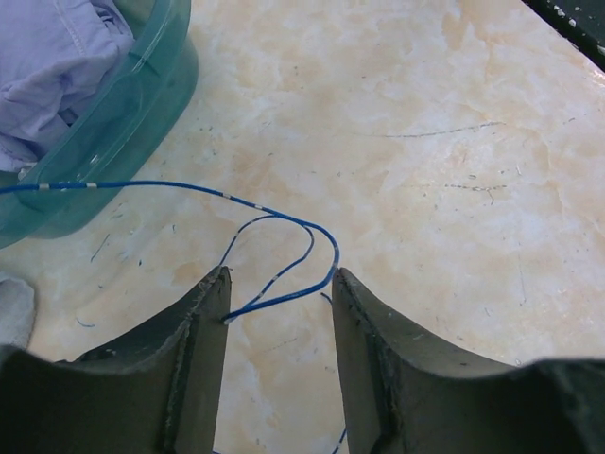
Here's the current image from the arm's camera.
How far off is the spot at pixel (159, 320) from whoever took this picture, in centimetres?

9.6

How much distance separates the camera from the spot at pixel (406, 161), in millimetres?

255

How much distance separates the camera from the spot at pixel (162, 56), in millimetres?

227

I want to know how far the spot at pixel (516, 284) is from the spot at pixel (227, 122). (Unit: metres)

0.213

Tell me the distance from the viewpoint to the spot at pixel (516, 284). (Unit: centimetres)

22.1

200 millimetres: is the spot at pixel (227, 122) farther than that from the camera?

yes

